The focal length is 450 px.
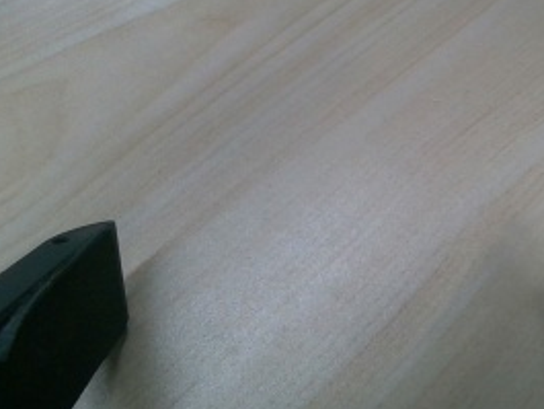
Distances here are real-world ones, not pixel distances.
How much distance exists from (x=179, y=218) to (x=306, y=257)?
38mm

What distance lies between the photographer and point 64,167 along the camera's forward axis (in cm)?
13.7

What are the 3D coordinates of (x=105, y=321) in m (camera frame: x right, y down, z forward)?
(-0.031, 0.022, 0.084)

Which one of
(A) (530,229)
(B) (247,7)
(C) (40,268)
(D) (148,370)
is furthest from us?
(B) (247,7)

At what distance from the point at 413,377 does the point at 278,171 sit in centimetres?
6.6

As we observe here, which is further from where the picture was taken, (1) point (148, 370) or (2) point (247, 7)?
(2) point (247, 7)

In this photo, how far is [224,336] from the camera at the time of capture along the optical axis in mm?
113

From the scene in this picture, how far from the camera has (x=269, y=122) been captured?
139mm

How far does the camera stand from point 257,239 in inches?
4.90

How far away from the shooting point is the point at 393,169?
0.130 m

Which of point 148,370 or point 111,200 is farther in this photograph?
point 111,200

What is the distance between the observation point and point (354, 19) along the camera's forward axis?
0.519ft

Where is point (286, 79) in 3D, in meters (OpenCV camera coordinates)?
(0.005, -0.041, 0.147)

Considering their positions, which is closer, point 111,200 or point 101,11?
point 111,200

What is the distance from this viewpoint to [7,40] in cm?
16.7

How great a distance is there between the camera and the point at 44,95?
0.153m

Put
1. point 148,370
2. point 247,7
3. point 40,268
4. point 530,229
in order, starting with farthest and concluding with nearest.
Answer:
point 247,7, point 530,229, point 148,370, point 40,268

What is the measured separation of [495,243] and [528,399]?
0.039 meters

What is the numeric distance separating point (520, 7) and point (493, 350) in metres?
0.127

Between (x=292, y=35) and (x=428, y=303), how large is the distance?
0.329 ft

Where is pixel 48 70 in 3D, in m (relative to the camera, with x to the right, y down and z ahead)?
(-0.077, -0.046, 0.158)

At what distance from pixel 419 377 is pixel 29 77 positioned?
0.156 metres

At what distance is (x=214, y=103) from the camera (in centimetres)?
14.4
